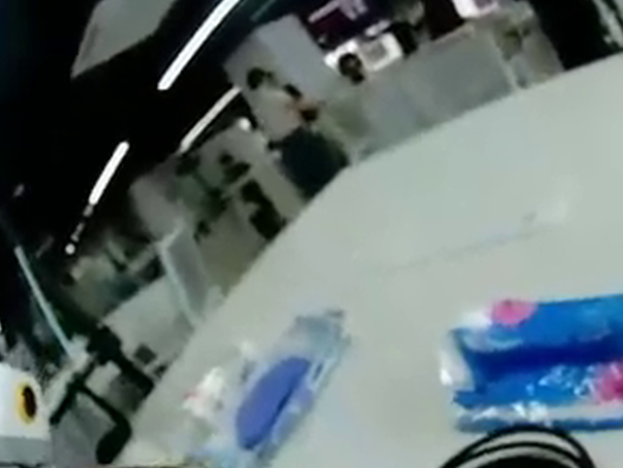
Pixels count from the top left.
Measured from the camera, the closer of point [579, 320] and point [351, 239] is point [579, 320].
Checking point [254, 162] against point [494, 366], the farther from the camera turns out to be point [254, 162].
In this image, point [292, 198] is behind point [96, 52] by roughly 1.63 metres.
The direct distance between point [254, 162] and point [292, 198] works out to 0.61 metres.
